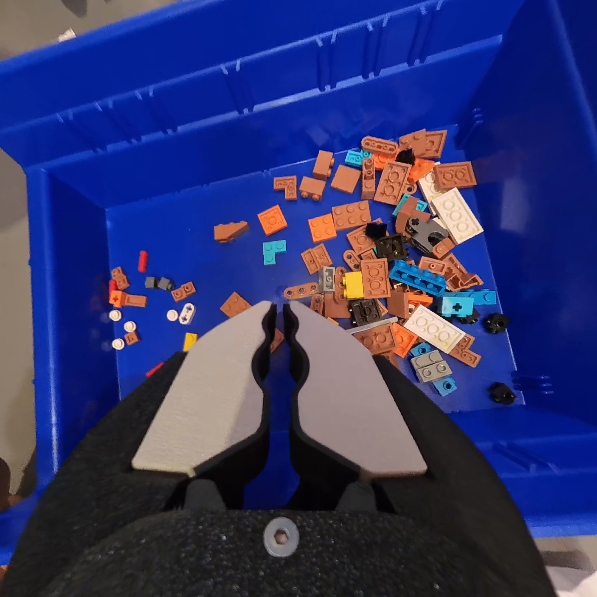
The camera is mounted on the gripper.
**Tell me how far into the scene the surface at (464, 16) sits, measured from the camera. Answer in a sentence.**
Relative to the camera, the surface at (464, 16) sits at a depth of 159 millimetres.

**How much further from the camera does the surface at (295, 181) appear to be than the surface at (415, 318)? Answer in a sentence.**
The range offset of the surface at (295, 181) beyond the surface at (415, 318) is 33 millimetres.

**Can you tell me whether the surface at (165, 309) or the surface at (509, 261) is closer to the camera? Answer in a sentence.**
Of the surface at (165, 309) and the surface at (509, 261), the one in front from the camera's view is the surface at (509, 261).

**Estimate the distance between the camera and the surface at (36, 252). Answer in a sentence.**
From the lens, the surface at (36, 252) is about 182 millimetres away.

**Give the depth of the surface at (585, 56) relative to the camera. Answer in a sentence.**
In this image, the depth of the surface at (585, 56) is roughly 132 millimetres.

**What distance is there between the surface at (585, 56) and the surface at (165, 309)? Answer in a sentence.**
The estimated distance from the surface at (165, 309) to the surface at (585, 56) is 244 millimetres.

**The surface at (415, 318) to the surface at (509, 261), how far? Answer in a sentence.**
Between the surface at (415, 318) and the surface at (509, 261), the distance is 60 millimetres.

